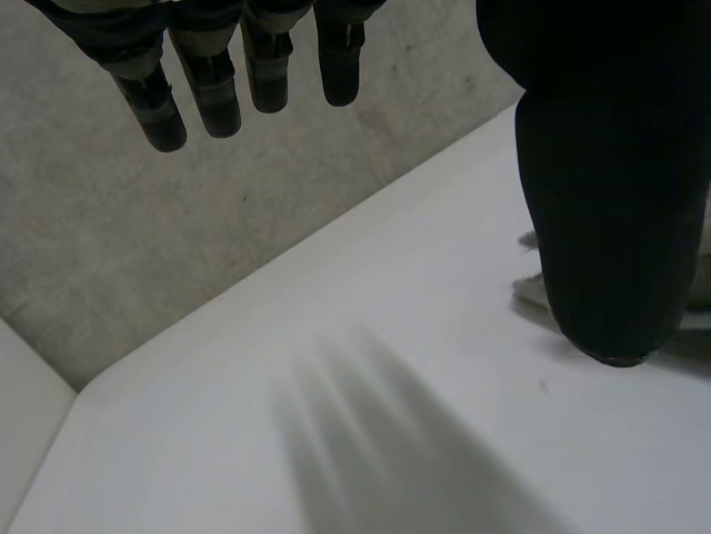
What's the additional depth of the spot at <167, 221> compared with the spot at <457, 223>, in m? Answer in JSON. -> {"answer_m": 0.173}
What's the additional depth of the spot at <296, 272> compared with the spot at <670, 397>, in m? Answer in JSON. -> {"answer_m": 0.399}
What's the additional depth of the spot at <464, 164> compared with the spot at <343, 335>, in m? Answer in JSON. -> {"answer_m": 0.252}
